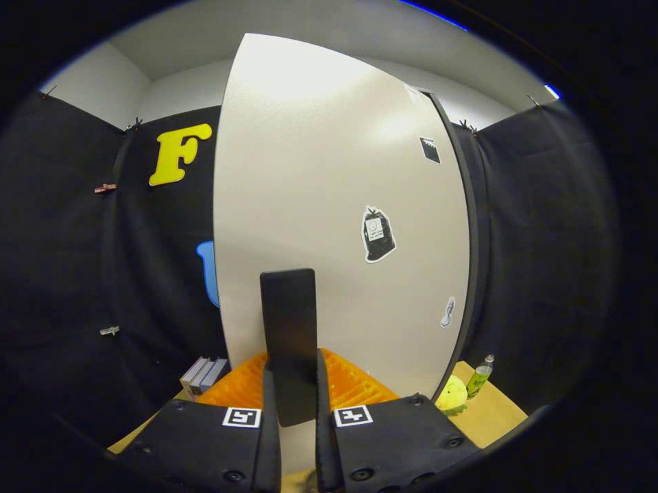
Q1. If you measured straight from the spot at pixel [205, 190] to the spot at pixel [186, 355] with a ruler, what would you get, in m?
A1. 0.759

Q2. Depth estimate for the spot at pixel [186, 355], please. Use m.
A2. 0.652

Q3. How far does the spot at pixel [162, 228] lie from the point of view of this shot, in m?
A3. 0.680

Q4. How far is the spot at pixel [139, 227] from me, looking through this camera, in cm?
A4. 65.2

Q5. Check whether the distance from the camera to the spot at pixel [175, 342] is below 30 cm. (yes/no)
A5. No

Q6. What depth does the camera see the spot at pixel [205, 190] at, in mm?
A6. 736

